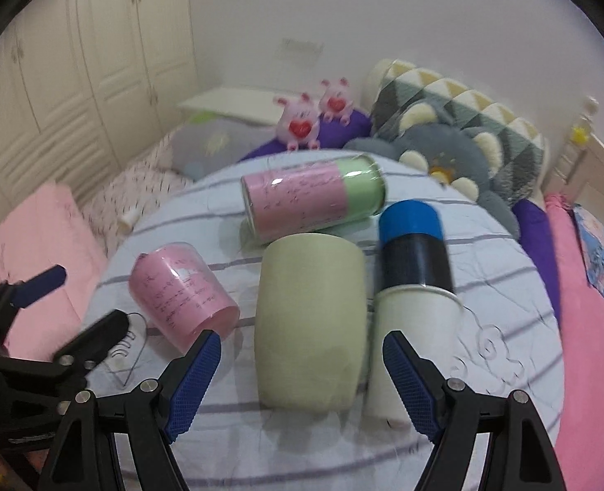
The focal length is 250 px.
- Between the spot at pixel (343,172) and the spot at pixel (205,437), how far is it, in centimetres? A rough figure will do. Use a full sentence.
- The distance from the spot at pixel (205,437) to the spot at pixel (343,172) is 25 centimetres.
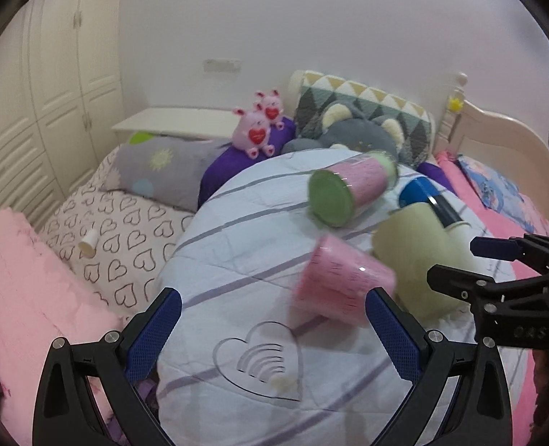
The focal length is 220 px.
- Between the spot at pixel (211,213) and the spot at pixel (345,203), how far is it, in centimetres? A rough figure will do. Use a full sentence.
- The distance from the spot at pixel (345,203) to the spot at pixel (211,213) is 15 centimetres.
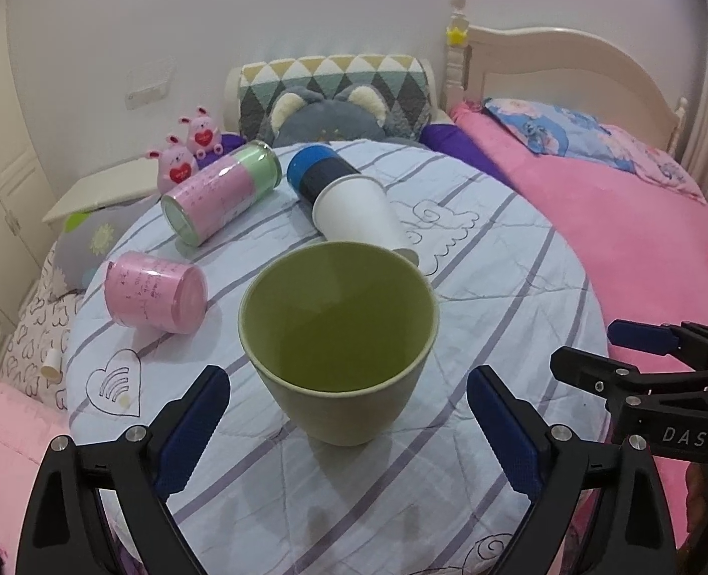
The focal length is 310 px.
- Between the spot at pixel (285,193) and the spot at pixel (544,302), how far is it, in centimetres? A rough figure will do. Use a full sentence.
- The distance from the spot at pixel (544,302) to the spot at pixel (285,193) is 31 centimetres.
